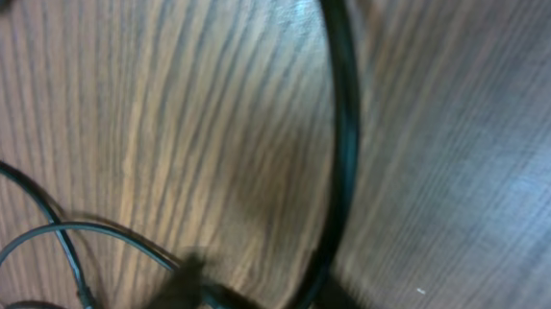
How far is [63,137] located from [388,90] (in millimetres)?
149

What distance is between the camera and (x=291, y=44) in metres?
0.109

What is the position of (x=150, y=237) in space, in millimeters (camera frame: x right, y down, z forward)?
(-64, 43, 158)

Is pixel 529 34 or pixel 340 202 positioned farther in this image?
pixel 340 202

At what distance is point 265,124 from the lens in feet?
0.399

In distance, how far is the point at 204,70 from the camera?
0.119 m

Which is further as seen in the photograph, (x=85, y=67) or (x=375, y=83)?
(x=85, y=67)

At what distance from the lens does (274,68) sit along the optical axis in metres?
0.113

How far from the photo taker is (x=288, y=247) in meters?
0.140

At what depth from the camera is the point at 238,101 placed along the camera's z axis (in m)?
0.121

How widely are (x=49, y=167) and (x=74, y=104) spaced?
4.4 centimetres

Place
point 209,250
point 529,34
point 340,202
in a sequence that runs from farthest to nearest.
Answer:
point 209,250 → point 340,202 → point 529,34

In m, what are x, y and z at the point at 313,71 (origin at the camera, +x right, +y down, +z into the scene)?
(0.013, -0.029, 0.111)

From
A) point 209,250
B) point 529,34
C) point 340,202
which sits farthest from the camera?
point 209,250

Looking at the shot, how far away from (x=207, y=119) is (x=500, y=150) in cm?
10.5

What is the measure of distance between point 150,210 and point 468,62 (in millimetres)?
144

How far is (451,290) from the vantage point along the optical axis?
0.129 meters

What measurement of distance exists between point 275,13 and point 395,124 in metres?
0.057

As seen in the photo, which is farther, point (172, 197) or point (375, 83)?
point (172, 197)

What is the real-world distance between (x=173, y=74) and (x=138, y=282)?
0.121 meters

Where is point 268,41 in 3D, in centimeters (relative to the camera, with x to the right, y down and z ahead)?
(-0.3, -4.0, 11.0)

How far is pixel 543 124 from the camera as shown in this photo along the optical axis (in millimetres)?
101

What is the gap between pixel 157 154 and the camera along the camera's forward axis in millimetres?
138
